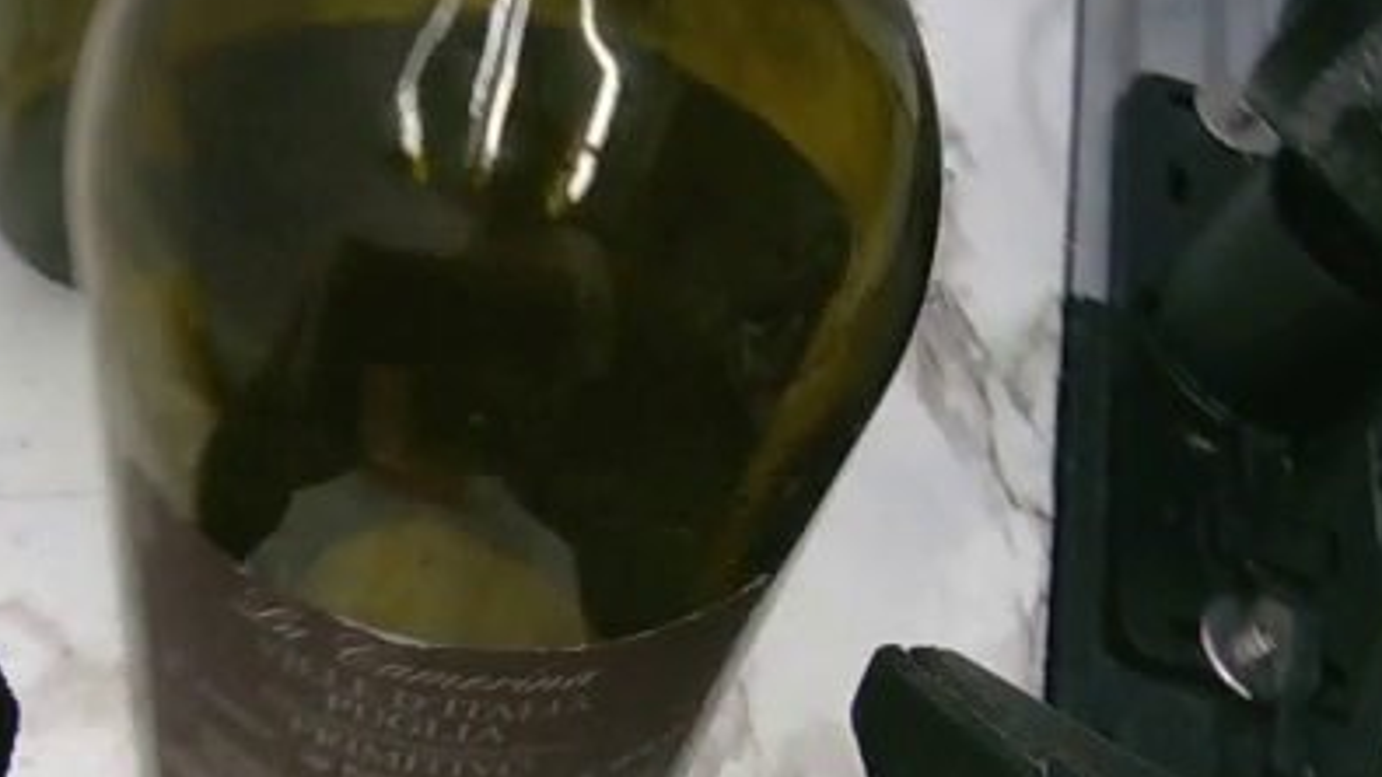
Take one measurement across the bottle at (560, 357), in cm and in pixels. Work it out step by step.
Actual span ≈ 6.9 cm
Edges: (101, 411), (915, 316)
Span in the image = sqrt((915 - 101)^2 + (411 - 316)^2) = 820 px
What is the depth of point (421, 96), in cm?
10.1
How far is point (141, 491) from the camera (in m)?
0.134
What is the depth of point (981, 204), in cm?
42.7
